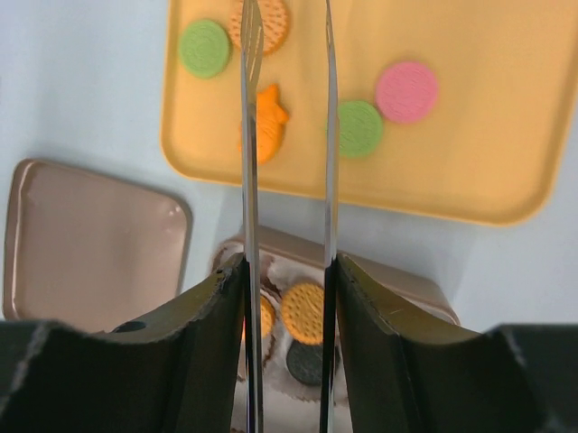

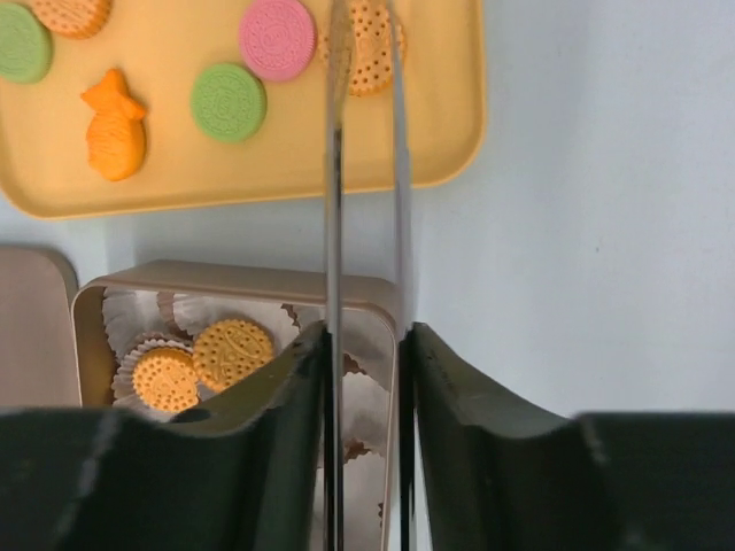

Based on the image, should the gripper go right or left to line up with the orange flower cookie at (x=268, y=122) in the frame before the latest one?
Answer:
Left.
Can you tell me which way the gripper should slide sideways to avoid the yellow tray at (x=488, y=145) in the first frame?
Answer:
Left.
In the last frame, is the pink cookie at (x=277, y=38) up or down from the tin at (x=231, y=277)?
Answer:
Up.
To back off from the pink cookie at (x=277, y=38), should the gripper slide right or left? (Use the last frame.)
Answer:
Right.
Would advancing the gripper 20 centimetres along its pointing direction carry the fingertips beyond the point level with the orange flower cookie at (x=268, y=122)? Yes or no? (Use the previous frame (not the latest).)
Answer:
Yes.
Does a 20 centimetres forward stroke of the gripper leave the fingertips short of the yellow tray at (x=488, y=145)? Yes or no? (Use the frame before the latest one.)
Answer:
No.
